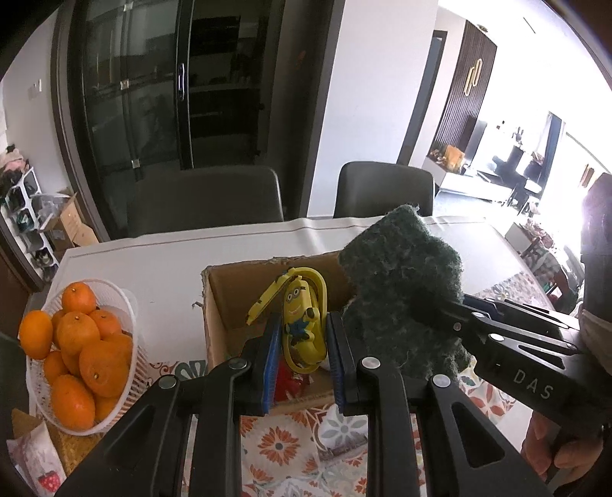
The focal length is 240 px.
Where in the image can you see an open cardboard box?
(217, 306)

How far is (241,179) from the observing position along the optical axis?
47.6 centimetres

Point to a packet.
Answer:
(34, 459)

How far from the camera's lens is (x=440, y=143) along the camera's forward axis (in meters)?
2.21

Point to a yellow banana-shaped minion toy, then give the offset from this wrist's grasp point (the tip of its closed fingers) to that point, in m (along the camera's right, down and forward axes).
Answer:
(300,317), offset (-0.001, -0.009, -0.026)

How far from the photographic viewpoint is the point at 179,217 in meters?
0.47

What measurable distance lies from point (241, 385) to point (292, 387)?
248mm

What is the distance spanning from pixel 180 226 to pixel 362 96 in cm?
119.0

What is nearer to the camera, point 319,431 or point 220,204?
point 319,431

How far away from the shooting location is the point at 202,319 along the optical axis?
1.148 ft

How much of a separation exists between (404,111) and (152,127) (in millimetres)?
1503

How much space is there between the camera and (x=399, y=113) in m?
1.17

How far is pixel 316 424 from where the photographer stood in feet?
0.86

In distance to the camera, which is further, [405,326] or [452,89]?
[452,89]

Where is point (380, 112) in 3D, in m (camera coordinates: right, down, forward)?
(0.461, -0.881, 1.151)

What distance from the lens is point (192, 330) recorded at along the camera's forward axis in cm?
33.3

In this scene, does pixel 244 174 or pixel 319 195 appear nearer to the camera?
pixel 244 174

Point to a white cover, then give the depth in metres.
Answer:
(152, 260), 0.413 metres

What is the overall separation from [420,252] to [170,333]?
0.36 m

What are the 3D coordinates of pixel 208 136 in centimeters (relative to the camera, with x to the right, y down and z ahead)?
(-123.0, -161.0, 258.0)

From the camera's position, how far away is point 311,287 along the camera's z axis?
0.410 ft
